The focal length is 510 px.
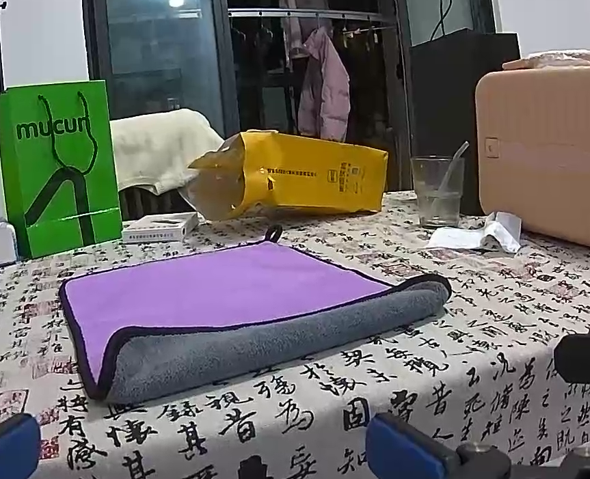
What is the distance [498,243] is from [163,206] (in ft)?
4.30

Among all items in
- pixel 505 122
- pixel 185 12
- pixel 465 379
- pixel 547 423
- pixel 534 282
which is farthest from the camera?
pixel 185 12

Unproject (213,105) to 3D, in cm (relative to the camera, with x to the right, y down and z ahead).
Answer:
(-38.4, -66.6, 244.8)

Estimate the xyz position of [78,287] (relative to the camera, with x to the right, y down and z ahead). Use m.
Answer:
(-0.240, 0.051, 0.531)

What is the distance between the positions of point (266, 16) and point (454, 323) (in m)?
3.19

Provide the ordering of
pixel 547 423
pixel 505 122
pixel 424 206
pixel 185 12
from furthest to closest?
pixel 185 12 > pixel 424 206 > pixel 505 122 > pixel 547 423

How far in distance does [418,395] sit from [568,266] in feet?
1.19

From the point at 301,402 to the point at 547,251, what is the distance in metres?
0.48

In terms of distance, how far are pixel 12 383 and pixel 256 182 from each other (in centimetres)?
48.5

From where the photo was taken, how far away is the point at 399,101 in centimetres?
410.1

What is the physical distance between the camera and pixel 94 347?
37.0 centimetres

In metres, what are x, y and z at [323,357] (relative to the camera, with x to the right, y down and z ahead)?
(0.021, 0.083, 0.355)

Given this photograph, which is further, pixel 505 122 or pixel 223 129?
pixel 223 129

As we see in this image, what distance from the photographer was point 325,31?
10.186 feet

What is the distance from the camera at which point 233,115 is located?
8.160 ft

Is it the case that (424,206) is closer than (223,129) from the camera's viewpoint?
Yes

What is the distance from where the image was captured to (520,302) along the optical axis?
445 mm

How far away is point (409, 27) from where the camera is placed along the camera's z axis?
2.71 meters

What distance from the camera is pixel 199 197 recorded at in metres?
0.83

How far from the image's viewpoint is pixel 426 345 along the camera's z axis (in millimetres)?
367

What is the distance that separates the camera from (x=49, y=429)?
258mm

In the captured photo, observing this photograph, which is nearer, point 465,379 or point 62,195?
point 465,379

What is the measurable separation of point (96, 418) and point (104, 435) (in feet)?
0.07
